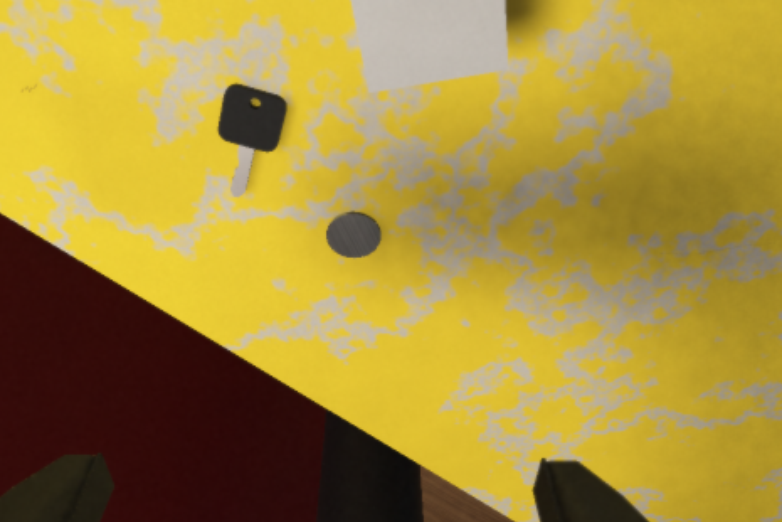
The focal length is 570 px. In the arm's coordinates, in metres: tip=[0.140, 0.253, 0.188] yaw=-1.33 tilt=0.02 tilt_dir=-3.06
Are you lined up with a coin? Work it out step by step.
Coin: pixel (354, 234)
Spot straight below the gripper: (347, 190)
Error right in the image ≈ 0.002 m
Error up in the image ≈ -0.020 m
Image right, in the arm's axes = (cos(yaw), sin(yaw)) = (cos(-1.33), sin(-1.33)) = (0.238, -0.971)
Image up, in the arm's axes = (-sin(yaw), cos(yaw)) = (0.971, 0.238)
Move = error right × image right + error up × image up = 0.002 × (0.238, -0.971) + (-0.020) × (0.971, 0.238) = (-0.019, -0.007) m
New position = tip + move = (0.140, 0.253) + (-0.019, -0.007) = (0.121, 0.246) m
Length of the move = √((-0.019)² + (-0.007)²) = 0.02025 m
Lined up (within 0.02 m)? 0.02025 ≥ 0.02, so no
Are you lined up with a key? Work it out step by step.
Key: pixel (249, 127)
Spot straight below the gripper: (347, 190)
Error right in the image ≈ -0.034 m
Error up in the image ≈ 0.028 m
Image right, in the arm's axes = (cos(yaw), sin(yaw)) = (cos(-1.33), sin(-1.33)) = (0.238, -0.971)
Image up, in the arm's axes = (-sin(yaw), cos(yaw)) = (0.971, 0.238)
Move = error right × image right + error up × image up = -0.034 × (0.238, -0.971) + 0.028 × (0.971, 0.238) = (0.019, 0.040) m
New position = tip + move = (0.140, 0.253) + (0.019, 0.040) = (0.159, 0.293) m
Length of the move = √(0.019² + 0.040²) = 0.044 m
Lined up (within 0.02 m)? 0.044 ≥ 0.02, so no
